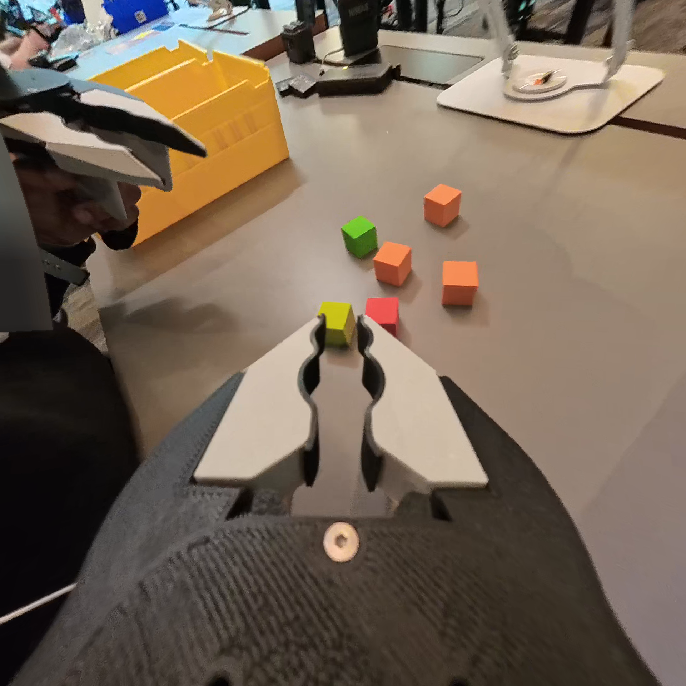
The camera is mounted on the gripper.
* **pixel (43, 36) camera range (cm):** 144.4
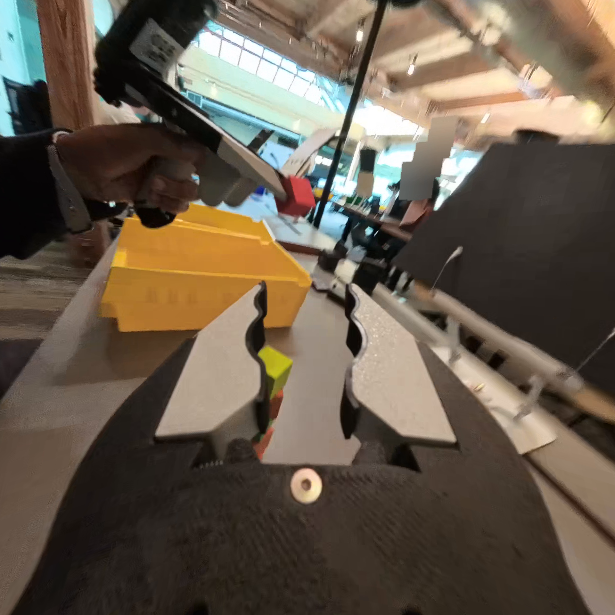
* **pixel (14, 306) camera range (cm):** 128.7
